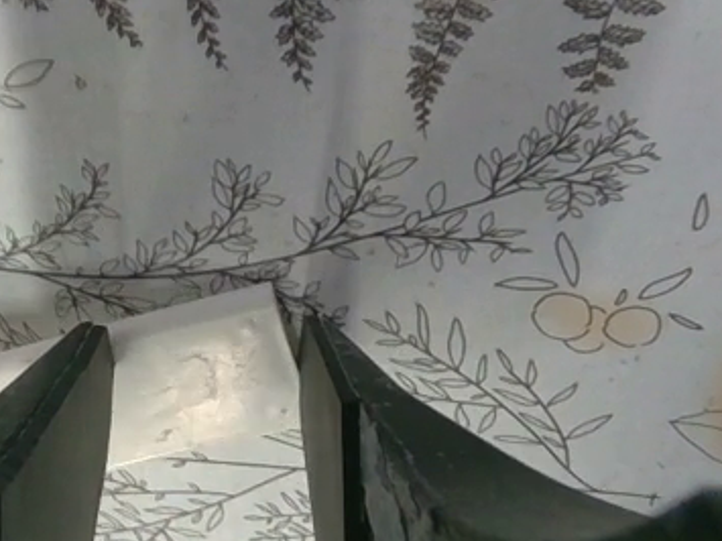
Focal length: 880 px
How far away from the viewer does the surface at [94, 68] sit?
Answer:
12.7 centimeters.
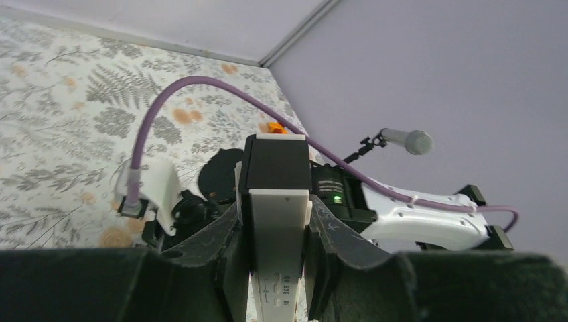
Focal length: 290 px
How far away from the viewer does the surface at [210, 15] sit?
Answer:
68.4 centimeters.
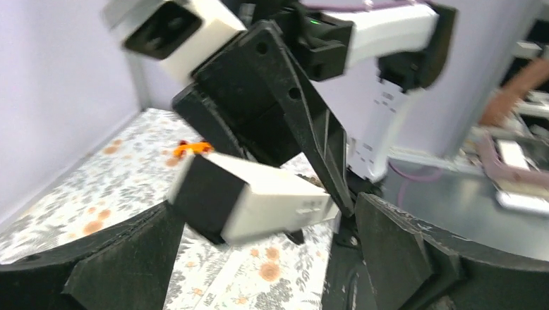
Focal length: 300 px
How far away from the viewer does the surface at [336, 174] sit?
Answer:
18.8 centimeters.
